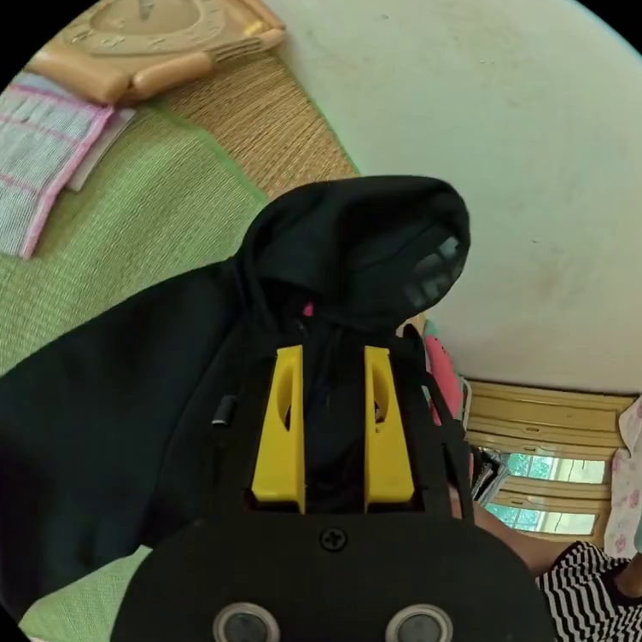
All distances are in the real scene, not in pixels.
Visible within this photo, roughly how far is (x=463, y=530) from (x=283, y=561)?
0.044m

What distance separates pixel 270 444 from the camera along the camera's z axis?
71 millimetres

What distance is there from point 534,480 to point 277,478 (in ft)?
5.387

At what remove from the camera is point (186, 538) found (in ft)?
0.124

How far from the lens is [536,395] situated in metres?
1.019

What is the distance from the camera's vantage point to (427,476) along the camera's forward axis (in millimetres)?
57

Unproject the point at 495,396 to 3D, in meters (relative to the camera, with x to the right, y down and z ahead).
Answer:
(1.062, 0.427, 1.164)

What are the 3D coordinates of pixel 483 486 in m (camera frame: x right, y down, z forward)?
(0.776, 0.761, 0.789)

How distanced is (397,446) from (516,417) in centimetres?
155.1

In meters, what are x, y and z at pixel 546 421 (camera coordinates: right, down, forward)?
(1.304, 0.526, 0.906)

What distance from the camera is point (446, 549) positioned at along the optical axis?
0.110 feet

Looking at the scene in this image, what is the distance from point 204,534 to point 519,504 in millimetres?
1661

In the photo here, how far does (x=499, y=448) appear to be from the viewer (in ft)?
3.270

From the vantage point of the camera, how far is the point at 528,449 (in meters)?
0.899

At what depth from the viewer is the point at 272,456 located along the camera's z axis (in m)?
0.067

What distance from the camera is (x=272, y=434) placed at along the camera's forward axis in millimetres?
74
